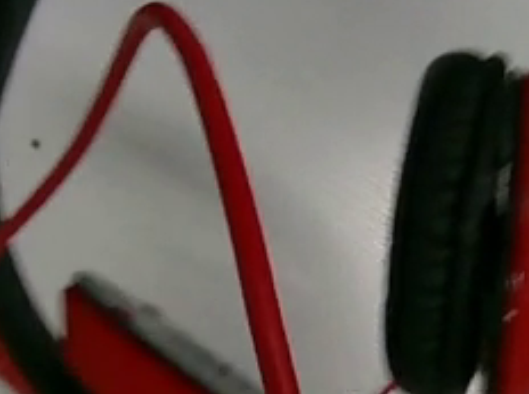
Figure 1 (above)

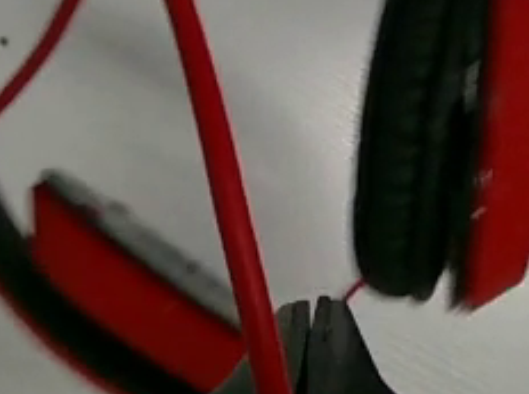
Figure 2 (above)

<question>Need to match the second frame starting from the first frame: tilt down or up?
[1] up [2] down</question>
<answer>[2]</answer>
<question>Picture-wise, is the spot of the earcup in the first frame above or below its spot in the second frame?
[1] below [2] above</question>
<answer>[1]</answer>
